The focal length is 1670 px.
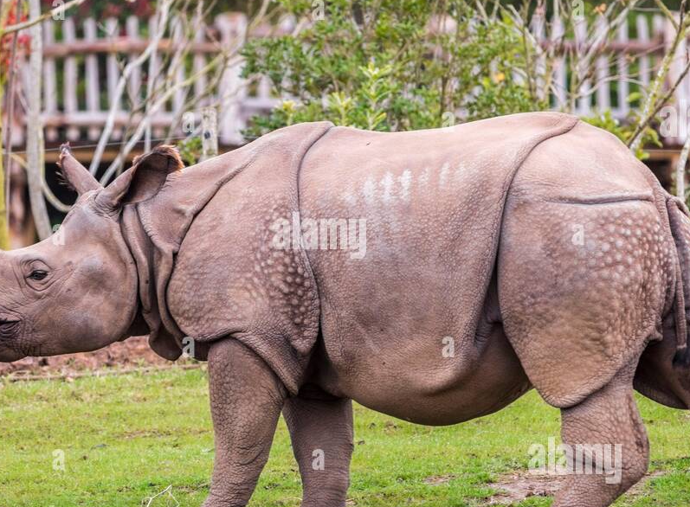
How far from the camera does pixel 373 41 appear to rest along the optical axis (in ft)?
52.2

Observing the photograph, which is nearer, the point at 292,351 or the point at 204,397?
the point at 292,351

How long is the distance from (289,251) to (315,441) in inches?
49.2

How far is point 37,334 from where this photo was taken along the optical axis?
29.4 feet

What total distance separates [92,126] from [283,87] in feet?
16.2

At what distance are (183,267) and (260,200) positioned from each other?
1.77 ft

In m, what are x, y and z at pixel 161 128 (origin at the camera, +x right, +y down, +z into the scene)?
(-2.29, -1.56, 20.91)

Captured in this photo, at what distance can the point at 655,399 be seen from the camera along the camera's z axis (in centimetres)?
871

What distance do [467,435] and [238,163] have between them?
158 inches

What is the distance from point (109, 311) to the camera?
8994mm

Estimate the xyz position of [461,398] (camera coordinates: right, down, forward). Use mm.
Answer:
(593, 741, 8555)

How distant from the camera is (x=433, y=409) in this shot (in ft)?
28.4

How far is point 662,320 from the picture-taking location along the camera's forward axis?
27.8ft

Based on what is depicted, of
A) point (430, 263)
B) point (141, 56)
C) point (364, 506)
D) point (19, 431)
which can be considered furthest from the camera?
point (141, 56)

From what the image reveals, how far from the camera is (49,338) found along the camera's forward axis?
8.98m

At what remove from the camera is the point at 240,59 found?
19360 millimetres

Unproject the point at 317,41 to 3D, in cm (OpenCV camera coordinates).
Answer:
(-26, -198, 1565)

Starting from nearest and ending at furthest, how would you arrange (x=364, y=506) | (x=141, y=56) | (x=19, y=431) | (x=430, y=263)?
(x=430, y=263), (x=364, y=506), (x=19, y=431), (x=141, y=56)

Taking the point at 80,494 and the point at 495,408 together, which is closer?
the point at 495,408

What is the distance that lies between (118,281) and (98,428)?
4.02 meters

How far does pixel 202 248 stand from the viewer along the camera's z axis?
8.80m

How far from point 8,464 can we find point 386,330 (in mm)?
4184

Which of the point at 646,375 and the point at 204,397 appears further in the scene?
the point at 204,397
